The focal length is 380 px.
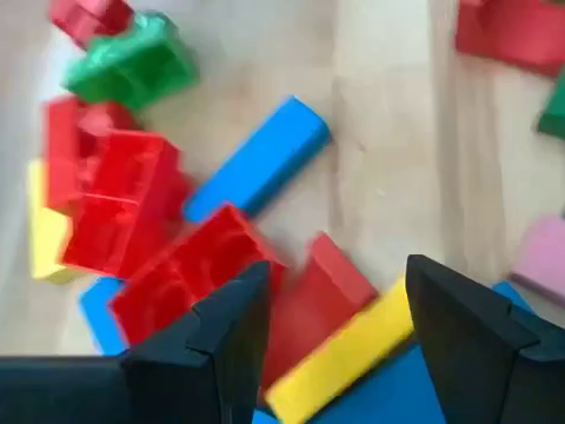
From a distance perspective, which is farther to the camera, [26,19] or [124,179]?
[26,19]

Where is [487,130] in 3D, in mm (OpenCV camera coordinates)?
(87, -35, 157)

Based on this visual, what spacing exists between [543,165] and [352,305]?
0.095 m

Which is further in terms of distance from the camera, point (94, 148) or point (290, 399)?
point (94, 148)

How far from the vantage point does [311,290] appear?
150 mm

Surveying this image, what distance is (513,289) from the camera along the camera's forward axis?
12.4 centimetres

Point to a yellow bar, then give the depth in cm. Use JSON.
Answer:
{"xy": [341, 346], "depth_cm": 12.6}

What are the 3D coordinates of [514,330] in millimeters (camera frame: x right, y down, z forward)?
(39, 20, 62)

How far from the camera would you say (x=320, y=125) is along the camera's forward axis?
6.63 inches

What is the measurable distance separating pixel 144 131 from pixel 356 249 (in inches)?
5.56

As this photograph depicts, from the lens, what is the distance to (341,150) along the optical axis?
17.7 cm

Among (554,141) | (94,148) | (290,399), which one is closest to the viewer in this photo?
(290,399)

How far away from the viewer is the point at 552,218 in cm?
12.5

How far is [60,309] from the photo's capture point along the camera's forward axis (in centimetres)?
20.2

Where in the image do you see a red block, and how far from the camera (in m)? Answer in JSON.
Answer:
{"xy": [311, 293], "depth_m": 0.150}

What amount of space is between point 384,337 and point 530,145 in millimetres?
99

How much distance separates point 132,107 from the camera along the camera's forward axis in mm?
228

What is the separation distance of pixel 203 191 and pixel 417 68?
115 mm

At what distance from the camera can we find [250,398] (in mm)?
83
